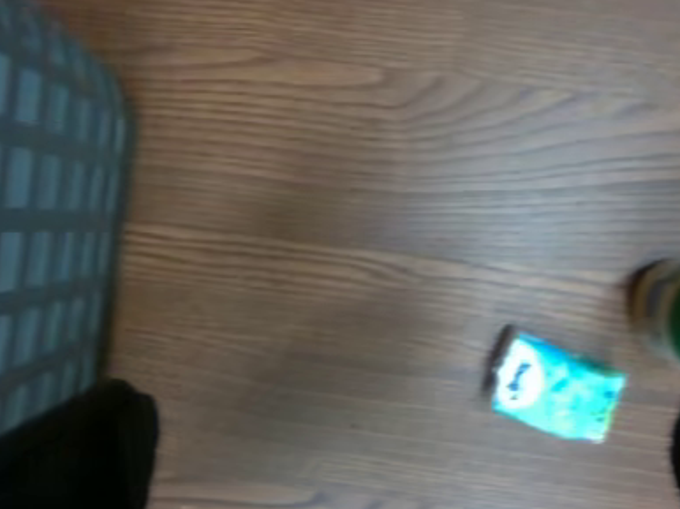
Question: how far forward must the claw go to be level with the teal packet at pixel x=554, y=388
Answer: 7.8 inches

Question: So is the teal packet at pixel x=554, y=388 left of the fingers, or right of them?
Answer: Right

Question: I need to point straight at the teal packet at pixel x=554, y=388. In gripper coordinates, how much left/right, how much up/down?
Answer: Right 3.5 inches, down 7.0 inches

